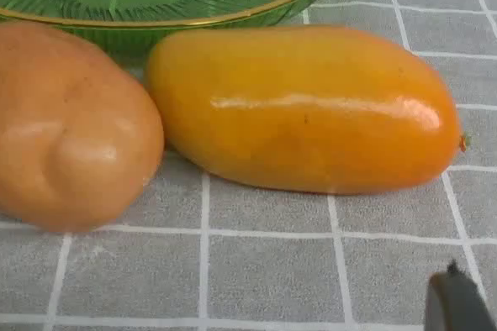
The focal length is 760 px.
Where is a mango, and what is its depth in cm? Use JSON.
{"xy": [304, 108], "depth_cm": 26.5}
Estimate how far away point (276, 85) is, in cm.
26.7
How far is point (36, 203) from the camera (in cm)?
24.4
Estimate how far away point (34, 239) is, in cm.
27.1
